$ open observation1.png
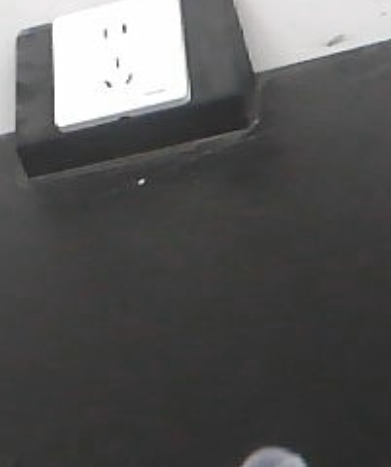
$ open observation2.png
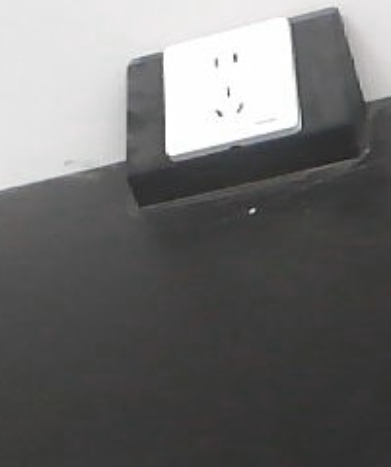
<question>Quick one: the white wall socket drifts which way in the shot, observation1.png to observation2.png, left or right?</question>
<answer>right</answer>
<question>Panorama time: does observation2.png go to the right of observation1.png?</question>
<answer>no</answer>
